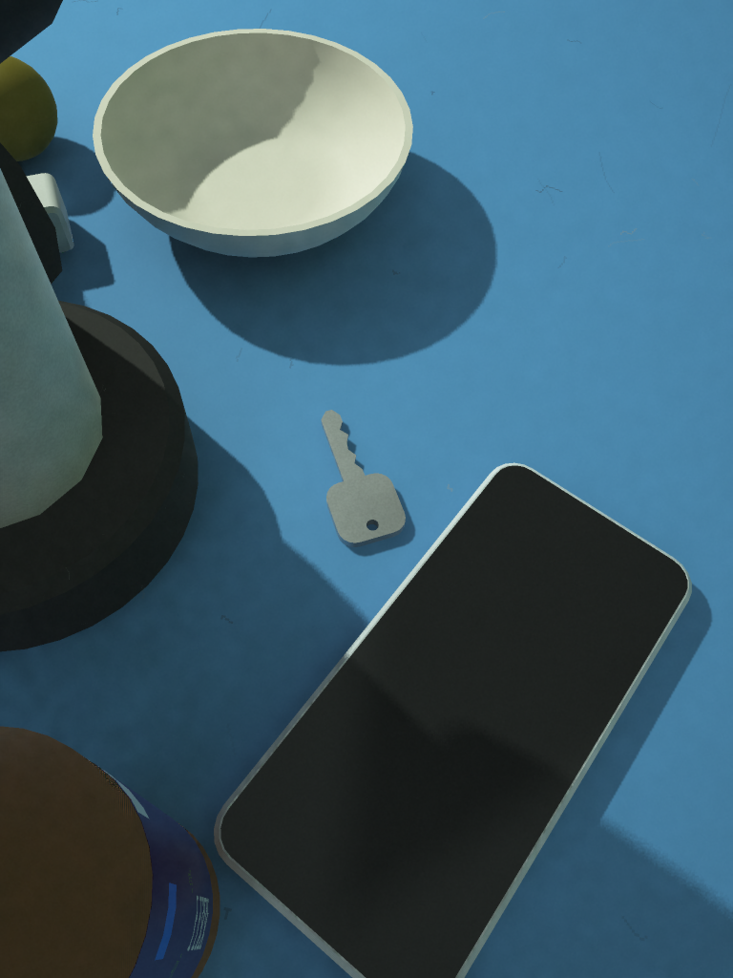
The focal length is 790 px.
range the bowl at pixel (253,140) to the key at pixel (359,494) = 18.1 centimetres
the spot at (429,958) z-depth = 19.4 centimetres
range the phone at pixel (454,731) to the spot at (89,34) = 36.8 centimetres
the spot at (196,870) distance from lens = 17.6 centimetres
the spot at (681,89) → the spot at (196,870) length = 39.3 centimetres
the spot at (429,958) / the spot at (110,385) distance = 18.0 centimetres
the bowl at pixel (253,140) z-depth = 34.6 centimetres
